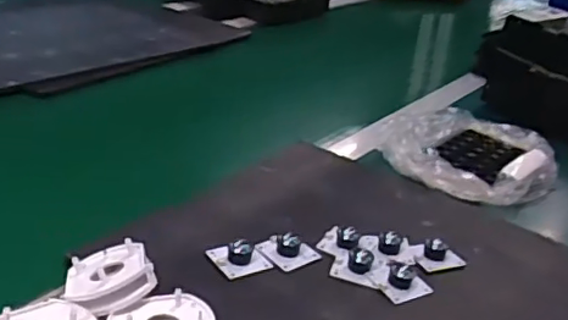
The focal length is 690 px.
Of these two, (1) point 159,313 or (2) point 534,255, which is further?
(2) point 534,255

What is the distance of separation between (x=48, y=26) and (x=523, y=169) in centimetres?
80.0

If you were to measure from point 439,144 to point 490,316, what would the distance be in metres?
0.355

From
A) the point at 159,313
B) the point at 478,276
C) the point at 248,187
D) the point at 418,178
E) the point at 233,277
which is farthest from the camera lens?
the point at 418,178

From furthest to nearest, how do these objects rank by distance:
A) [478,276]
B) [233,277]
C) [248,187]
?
[248,187]
[478,276]
[233,277]

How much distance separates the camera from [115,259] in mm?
514

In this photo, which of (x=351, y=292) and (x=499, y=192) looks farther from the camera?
(x=499, y=192)

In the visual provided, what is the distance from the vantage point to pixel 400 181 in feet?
2.630

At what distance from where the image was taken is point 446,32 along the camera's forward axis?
2.463 metres

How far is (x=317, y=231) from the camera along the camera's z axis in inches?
25.29

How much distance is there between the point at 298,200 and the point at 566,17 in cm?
63.5

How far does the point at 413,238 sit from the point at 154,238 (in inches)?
9.68

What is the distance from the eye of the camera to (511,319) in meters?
0.573

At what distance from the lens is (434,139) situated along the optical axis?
0.888 meters

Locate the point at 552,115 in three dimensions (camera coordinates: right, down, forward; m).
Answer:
(0.396, -0.065, 1.013)

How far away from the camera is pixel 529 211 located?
81.3 cm

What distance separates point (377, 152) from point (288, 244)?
26.4 centimetres

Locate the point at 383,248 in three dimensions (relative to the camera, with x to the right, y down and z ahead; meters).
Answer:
(0.091, 0.081, 0.634)

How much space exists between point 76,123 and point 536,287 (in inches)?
22.85

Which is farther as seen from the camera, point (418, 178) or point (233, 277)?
point (418, 178)

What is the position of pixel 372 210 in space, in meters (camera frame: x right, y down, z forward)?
(0.090, 0.051, 0.699)

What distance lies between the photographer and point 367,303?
0.568m

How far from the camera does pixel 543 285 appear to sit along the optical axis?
2.058 ft
